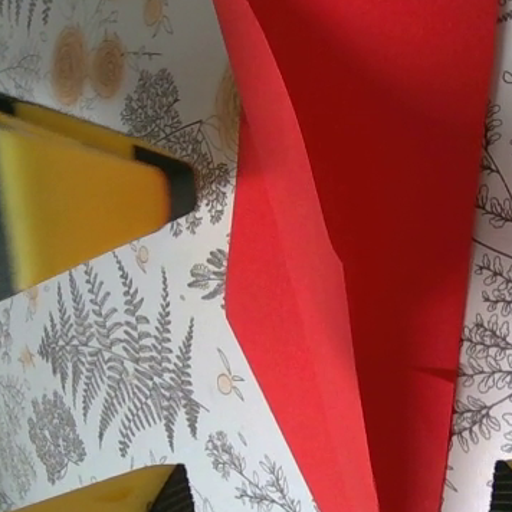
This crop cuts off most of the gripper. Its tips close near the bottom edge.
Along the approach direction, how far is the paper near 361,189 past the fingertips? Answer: That'd be 7.7 cm.
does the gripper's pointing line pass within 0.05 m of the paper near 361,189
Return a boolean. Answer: true
